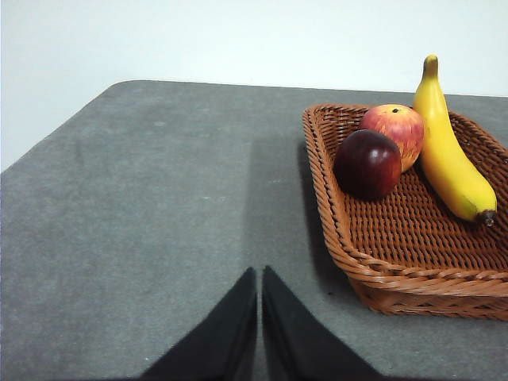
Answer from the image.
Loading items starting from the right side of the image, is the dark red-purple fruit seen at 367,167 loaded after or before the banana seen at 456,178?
After.
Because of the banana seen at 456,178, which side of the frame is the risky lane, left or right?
Right.
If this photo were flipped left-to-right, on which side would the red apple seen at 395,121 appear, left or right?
Left.
